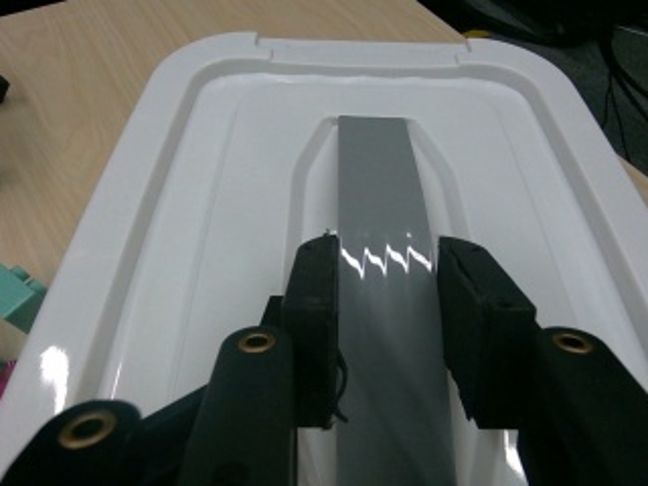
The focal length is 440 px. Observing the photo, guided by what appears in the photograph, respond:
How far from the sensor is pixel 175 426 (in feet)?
0.213

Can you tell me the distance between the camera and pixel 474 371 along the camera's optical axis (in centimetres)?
7.8

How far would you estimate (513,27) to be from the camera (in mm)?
1514

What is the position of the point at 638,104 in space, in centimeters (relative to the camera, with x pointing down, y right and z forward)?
(-43.8, 99.4, 132.2)

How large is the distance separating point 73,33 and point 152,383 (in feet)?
1.354

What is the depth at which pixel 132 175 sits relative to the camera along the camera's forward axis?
0.190 m

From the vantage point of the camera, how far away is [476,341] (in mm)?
77

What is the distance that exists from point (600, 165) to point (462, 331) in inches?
6.15

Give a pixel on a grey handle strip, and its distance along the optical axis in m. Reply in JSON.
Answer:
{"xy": [381, 183], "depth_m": 0.153}

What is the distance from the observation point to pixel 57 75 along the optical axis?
1.279ft

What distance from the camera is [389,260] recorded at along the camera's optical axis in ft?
0.389

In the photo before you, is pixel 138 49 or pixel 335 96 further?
pixel 138 49

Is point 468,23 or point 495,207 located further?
point 468,23

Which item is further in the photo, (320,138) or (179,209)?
(320,138)

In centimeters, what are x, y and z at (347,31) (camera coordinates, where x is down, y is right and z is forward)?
(-20.8, 2.3, 43.1)

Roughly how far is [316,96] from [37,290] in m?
0.186

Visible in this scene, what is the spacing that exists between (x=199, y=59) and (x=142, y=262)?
120 millimetres

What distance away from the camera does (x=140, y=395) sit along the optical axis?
13.6 centimetres
